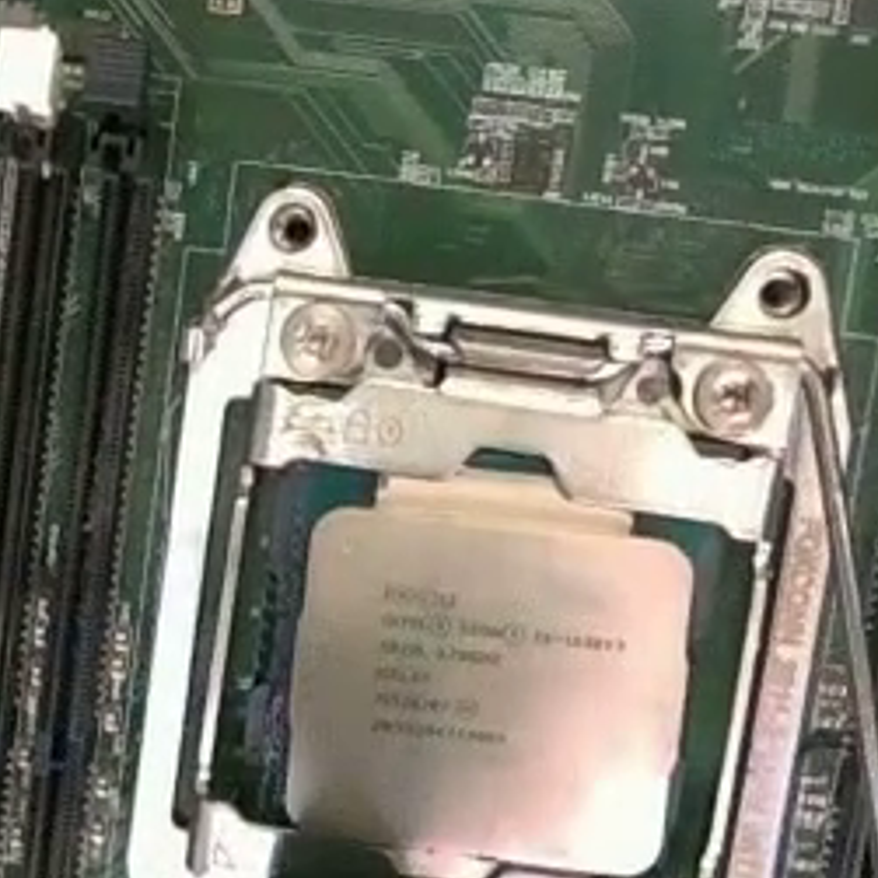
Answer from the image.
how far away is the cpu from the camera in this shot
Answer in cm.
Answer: about 15.8 centimetres
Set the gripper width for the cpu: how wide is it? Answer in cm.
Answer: about 4.4 centimetres
